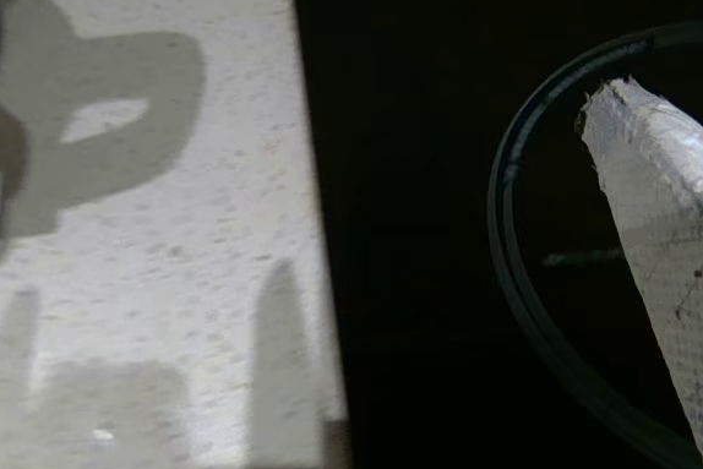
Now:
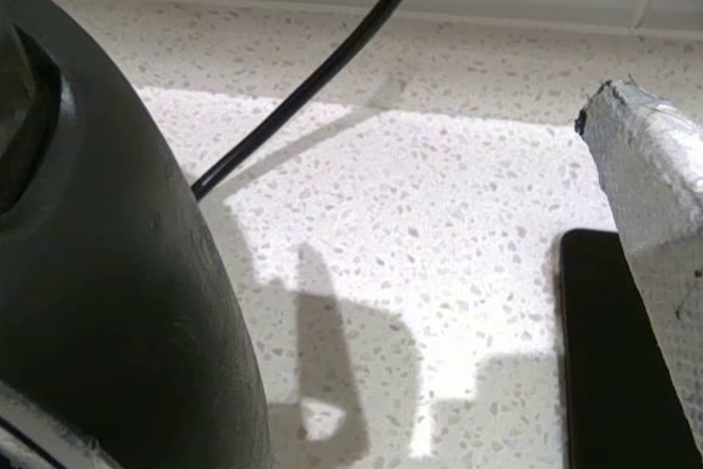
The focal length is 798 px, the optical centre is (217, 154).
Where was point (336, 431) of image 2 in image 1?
[134, 119]
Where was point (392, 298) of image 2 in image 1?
[168, 26]
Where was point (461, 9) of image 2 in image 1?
out of view
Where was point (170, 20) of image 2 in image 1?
out of view
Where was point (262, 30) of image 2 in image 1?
out of view
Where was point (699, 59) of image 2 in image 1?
out of view
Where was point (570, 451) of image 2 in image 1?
[304, 86]
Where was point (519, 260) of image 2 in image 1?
out of view
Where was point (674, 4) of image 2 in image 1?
out of view
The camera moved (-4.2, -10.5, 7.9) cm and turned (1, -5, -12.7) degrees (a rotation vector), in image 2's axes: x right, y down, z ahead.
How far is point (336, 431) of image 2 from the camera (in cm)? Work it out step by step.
In image 1: (134, 119)
Lens distortion: small
Without the rotation = (134, 119) rotated by (-1, 5, 12.7) degrees = (212, 123)
Shift in y = 123 - 431 = -308 px
Pixels from centre = 123 - 154 = -31 px
Depth = (focal length * move down - pixels from centre * move ahead) / shift = (798 * (-10.5) - (-31) * 7.9) / (-308) = (-8379 - (-244.9)) / (-308) = -8134.1 / (-308) = 26.4 cm
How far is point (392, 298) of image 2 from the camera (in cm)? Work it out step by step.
In image 1: (168, 26)
Lens distortion: small
Without the rotation = (168, 26) rotated by (-1, 5, 12.7) degrees = (265, 40)
Shift in y = 40 - 298 = -258 px
Pixels from centre = 40 - 154 = -114 px
Depth = (focal length * move down - pixels from centre * move ahead) / shift = (798 * (-10.5) - (-114) * 7.9) / (-258) = (-8379 - (-900.6)) / (-258) = -7478.4 / (-258) = 29.0 cm
